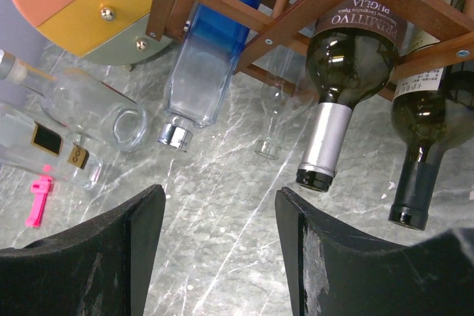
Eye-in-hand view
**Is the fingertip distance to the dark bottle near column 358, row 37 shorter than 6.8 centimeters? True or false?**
false

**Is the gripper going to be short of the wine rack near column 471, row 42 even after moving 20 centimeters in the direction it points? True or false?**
false

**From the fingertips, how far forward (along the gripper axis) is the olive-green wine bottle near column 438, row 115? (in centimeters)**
10.5 centimeters

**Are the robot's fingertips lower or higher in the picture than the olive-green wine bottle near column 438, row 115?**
lower

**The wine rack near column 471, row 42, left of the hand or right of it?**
right

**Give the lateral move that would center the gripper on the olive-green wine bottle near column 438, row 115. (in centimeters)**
right: 18.5 centimeters

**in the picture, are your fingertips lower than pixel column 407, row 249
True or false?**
false

